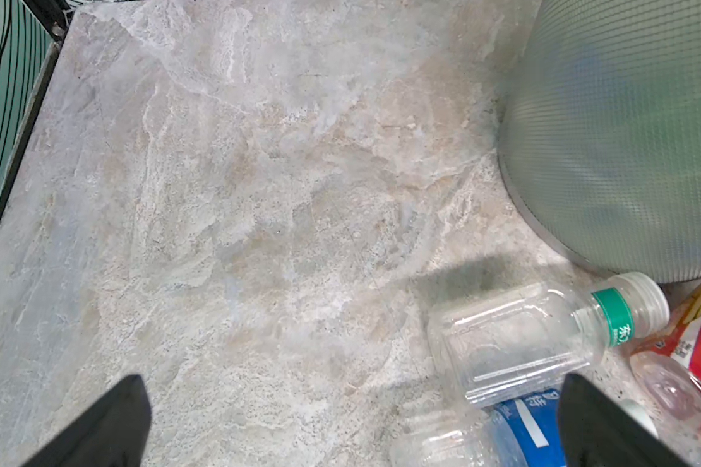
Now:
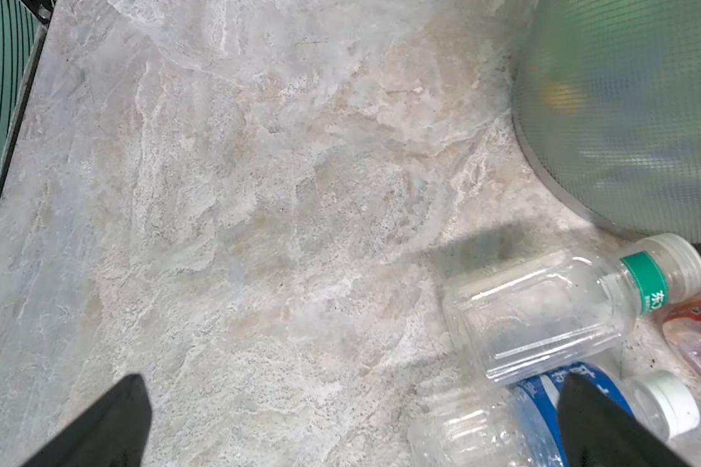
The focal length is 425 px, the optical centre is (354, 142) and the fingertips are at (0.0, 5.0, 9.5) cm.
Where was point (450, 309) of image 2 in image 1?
[434, 334]
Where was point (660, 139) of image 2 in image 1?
[629, 186]
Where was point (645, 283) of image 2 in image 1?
[613, 317]
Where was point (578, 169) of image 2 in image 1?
[556, 208]
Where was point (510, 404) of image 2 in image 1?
[486, 425]
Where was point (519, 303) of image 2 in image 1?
[498, 332]
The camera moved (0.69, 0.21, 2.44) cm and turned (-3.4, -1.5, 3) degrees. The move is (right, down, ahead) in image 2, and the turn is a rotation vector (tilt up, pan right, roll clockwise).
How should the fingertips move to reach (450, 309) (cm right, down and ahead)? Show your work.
Same point in image 1: (434, 334)
Lens distortion: small
Corrected for the turn = (434, 334) rotated by (3.4, 1.5, -3) degrees = (453, 301)
Parallax in y = 301 - 309 = -8 px, too small to triangulate
Depth ≈ 29.5 cm
Right of the camera ≈ 6.7 cm
Down from the camera ≈ 10.8 cm
Offset = (right, down, depth) - fingertips = (6.7, 10.8, 29.5) - (0.0, 5.0, 9.5) = (6.7, 5.8, 20.0) cm
Would the fingertips close on that exact spot? no
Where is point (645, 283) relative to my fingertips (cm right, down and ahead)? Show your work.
Same point in image 1: (613, 317)
Lens distortion: small
Corrected for the turn = (613, 317) rotated by (3.4, 1.5, -3) degrees = (631, 277)
Parallax in x = 631 - 645 = -14 px
Pixels from centre = 631 - 354 = 277 px
Depth = (focal length × move right - pixels from centre × move ahead) / parallax = (425 × 0.69 - 277 × 2.44) / (-14) = (293.25 - 675.88) / (-14) = -382.63 / (-14) = 27.3 cm
Right of the camera ≈ 18.7 cm
Down from the camera ≈ 8.5 cm
Offset = (right, down, depth) - fingertips = (18.7, 8.5, 27.3) - (0.0, 5.0, 9.5) = (18.7, 3.5, 17.8) cm
Would the fingertips close on that exact spot? no
